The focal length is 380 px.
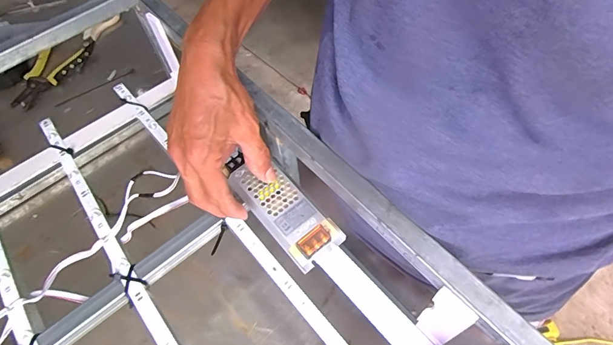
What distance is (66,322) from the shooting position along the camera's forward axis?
1.142ft

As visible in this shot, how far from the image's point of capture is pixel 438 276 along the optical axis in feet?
0.866

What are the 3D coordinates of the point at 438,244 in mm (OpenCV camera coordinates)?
(96, 53, 274)

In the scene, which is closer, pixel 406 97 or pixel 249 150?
pixel 406 97

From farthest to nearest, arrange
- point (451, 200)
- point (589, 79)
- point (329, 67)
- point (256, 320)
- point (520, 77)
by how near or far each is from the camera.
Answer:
1. point (256, 320)
2. point (329, 67)
3. point (451, 200)
4. point (520, 77)
5. point (589, 79)

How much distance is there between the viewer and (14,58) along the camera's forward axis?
1.442 feet

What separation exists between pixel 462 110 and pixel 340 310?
30.2 centimetres

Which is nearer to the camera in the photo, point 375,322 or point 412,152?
point 412,152

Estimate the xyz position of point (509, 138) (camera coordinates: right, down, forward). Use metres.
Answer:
(0.122, -0.021, 0.227)

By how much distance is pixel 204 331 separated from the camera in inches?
17.73

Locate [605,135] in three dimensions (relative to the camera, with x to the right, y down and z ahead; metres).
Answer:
(0.156, -0.019, 0.197)

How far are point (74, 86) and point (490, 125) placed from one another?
0.718 metres

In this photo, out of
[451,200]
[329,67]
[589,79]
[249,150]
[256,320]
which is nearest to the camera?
[589,79]

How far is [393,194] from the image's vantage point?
0.284 metres

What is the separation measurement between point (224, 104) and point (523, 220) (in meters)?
0.234

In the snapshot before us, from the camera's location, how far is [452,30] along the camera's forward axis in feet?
0.676

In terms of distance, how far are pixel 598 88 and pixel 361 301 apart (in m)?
0.260

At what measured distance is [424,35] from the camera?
21.5 cm

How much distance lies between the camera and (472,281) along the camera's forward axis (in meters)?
0.259

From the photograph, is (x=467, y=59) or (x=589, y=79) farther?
(x=467, y=59)

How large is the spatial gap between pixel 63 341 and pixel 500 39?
41.6 cm

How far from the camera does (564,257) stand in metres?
0.261

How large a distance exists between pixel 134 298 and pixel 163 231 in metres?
0.164
